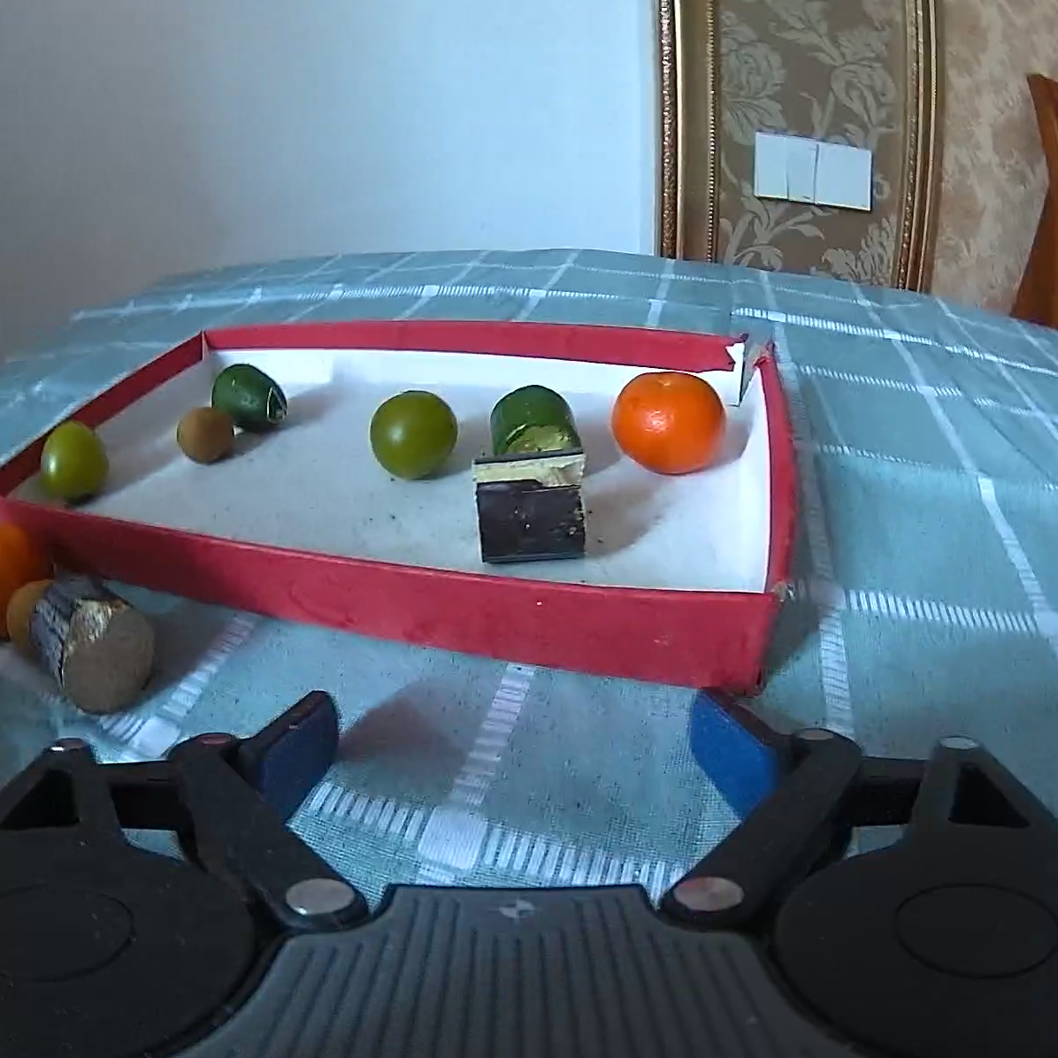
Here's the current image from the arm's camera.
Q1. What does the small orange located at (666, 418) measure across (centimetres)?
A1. ~4 centimetres

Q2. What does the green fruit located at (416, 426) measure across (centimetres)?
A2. ~3 centimetres

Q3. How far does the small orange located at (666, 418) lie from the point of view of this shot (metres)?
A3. ~0.24 metres

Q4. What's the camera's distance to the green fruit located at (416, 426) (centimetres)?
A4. ~25 centimetres

